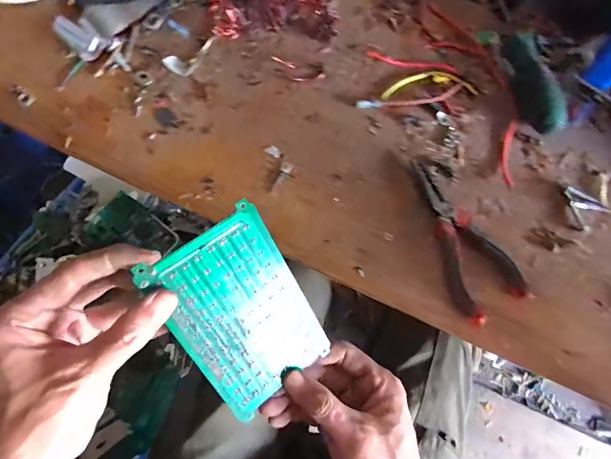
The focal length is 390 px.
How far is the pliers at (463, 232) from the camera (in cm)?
34.5
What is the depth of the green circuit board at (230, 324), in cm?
25.5
